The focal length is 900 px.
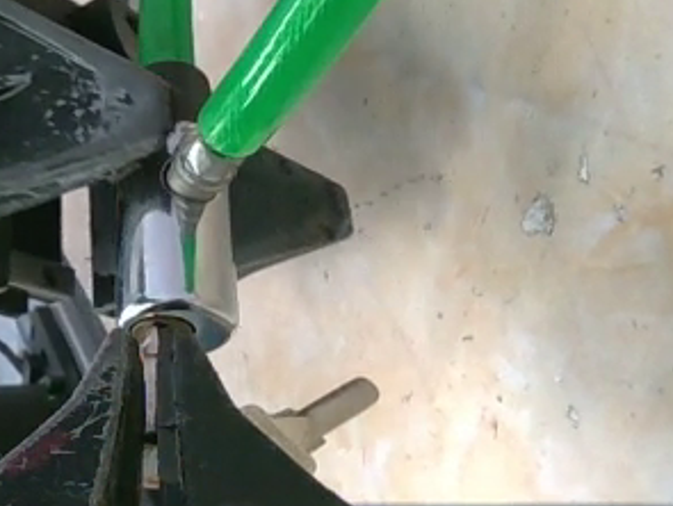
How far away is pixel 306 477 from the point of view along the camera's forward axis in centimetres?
8.8

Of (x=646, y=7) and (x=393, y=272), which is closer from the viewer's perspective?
(x=646, y=7)

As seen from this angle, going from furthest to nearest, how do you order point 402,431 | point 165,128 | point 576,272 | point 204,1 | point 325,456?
point 204,1, point 325,456, point 402,431, point 576,272, point 165,128

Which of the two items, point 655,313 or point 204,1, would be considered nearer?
point 655,313

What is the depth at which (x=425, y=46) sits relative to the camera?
21.9 cm

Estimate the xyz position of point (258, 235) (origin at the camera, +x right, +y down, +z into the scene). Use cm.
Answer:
(-1.8, -0.4, 20.9)

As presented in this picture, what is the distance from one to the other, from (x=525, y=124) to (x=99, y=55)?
88 mm

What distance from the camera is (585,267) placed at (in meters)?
0.178

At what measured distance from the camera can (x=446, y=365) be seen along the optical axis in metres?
0.213

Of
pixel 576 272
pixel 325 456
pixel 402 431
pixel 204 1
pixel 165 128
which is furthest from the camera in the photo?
pixel 204 1

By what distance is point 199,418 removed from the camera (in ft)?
0.331

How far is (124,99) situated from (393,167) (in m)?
0.093

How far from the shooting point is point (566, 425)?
0.183 meters

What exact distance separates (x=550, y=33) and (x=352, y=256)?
8.6cm

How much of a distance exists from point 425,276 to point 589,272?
5.0cm

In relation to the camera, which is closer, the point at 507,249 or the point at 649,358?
the point at 649,358

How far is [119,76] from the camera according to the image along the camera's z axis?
0.154 m

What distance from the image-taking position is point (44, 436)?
9.4 cm

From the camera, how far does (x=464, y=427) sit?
0.683ft

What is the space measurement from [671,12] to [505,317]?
6.9cm

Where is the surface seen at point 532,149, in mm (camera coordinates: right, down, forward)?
(39, -21, 189)

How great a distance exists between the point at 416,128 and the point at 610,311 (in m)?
0.071

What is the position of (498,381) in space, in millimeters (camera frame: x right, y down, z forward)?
(33, 27, 199)
